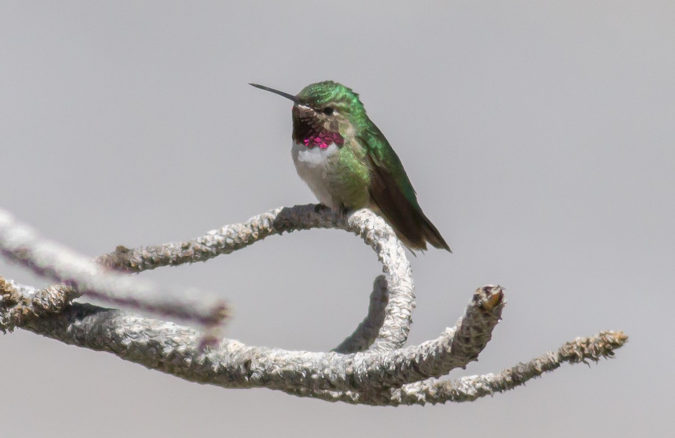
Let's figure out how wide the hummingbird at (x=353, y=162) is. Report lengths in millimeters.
My estimate is 32 mm.
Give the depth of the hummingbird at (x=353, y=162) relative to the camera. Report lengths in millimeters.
I'd estimate 386 mm.
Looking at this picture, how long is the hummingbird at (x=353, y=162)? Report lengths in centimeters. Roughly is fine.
around 9 cm
